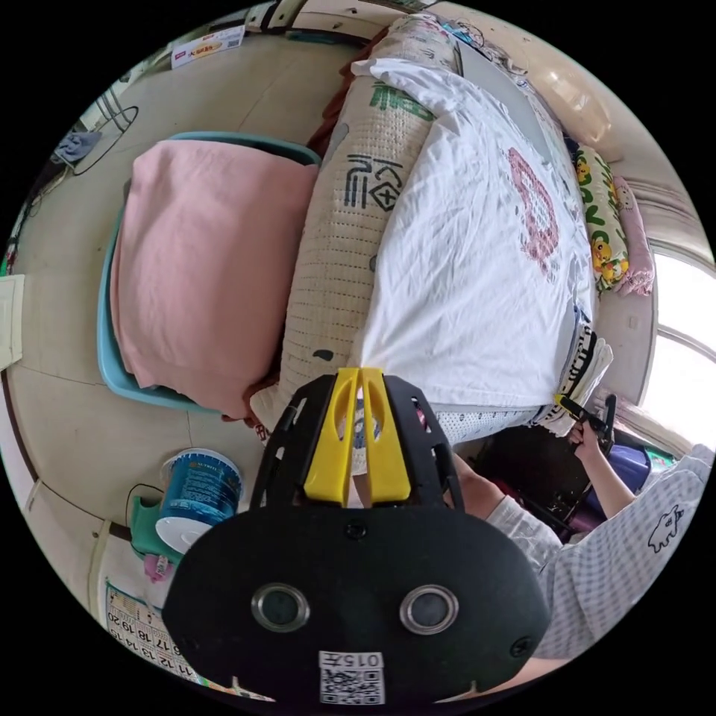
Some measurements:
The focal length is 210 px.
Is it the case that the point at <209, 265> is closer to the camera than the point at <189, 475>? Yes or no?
Yes.
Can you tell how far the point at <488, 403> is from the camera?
32.1 centimetres.
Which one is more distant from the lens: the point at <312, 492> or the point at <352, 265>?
The point at <352, 265>.
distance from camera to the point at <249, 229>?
23.5 centimetres.
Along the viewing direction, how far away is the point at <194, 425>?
64.4 centimetres.
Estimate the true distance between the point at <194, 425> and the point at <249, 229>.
77.0 centimetres.
